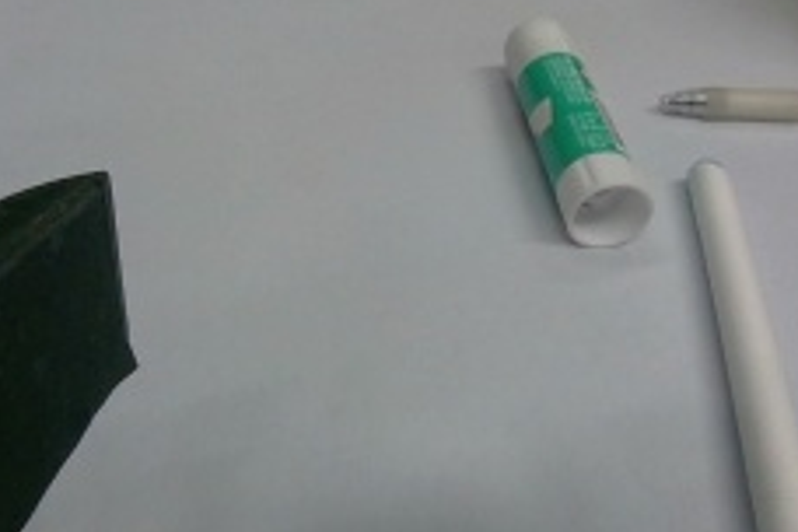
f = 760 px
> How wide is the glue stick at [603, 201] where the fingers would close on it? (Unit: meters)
0.023 meters.
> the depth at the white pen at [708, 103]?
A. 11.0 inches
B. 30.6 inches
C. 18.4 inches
A.
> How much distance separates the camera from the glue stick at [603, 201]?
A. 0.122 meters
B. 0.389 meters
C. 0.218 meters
C.
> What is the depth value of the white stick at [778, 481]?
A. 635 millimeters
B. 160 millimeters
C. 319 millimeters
B.
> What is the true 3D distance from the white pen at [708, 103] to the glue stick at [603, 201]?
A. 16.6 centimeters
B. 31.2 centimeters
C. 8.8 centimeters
C.
